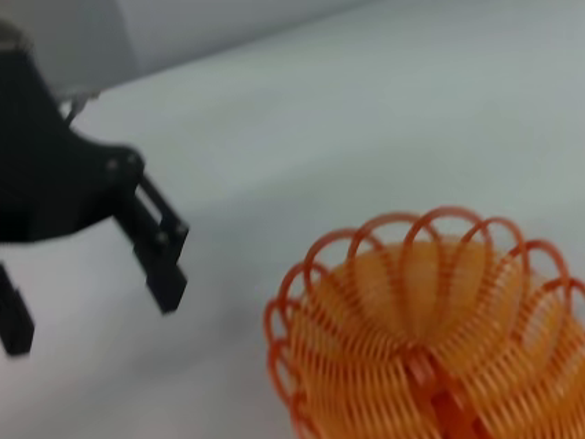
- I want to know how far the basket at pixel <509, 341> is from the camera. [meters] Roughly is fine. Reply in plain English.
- Somewhere near 0.33 m.
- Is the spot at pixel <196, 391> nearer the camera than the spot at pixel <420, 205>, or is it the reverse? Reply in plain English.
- The spot at pixel <196, 391> is closer to the camera.
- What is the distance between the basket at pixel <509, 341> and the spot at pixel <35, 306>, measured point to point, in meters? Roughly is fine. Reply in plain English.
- roughly 0.27 m
